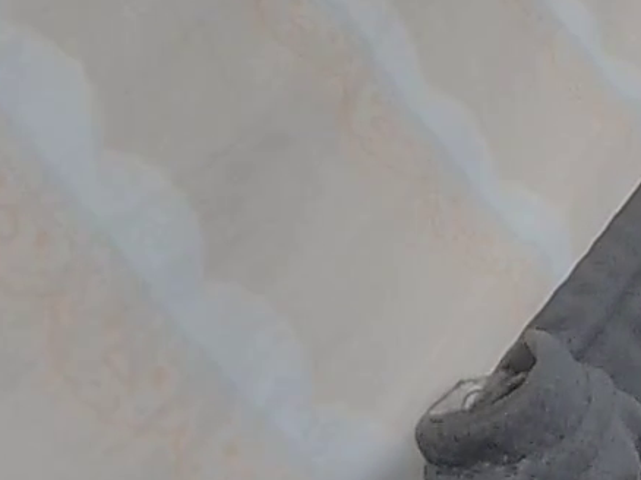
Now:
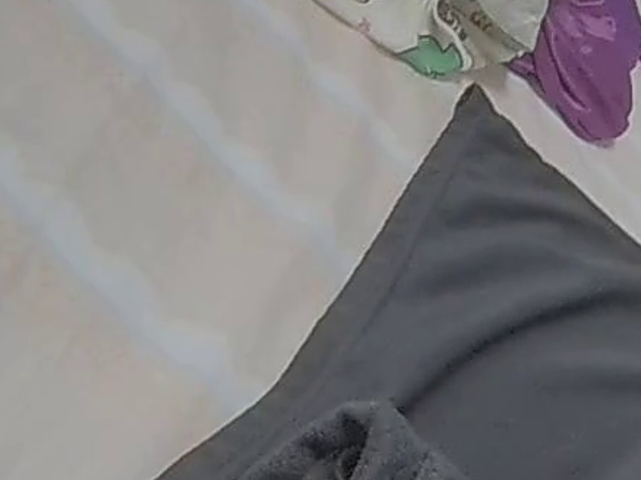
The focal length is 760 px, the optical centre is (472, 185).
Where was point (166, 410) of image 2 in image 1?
[505, 290]
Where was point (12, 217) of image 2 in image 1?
[340, 32]
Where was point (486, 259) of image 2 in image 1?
out of view
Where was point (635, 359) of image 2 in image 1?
out of view
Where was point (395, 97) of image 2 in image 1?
out of view
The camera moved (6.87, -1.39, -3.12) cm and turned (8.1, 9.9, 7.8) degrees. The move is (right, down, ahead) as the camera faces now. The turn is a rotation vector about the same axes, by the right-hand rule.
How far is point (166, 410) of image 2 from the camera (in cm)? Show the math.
Match in image 1: (505, 290)
Lens distortion: too large to triangulate
Depth by eye: about 20.0 cm
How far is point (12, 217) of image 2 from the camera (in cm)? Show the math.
Match in image 1: (340, 32)
Lens distortion: too large to triangulate
Depth by eye: about 19.6 cm
